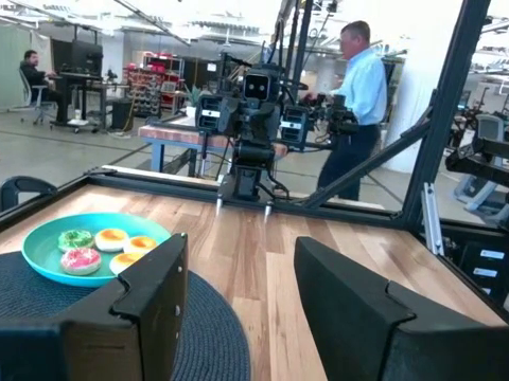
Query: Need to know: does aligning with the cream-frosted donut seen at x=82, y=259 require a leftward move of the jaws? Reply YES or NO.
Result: YES
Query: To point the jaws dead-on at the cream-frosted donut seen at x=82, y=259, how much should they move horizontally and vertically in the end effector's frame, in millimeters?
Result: left 188 mm, down 178 mm
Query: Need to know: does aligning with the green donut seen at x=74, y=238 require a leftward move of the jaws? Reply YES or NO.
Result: YES
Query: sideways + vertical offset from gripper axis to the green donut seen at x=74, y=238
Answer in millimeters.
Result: left 220 mm, down 175 mm
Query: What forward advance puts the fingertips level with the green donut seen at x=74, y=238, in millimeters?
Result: approx. 350 mm
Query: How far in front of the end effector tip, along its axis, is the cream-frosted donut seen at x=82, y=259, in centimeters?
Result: approx. 29.4 cm
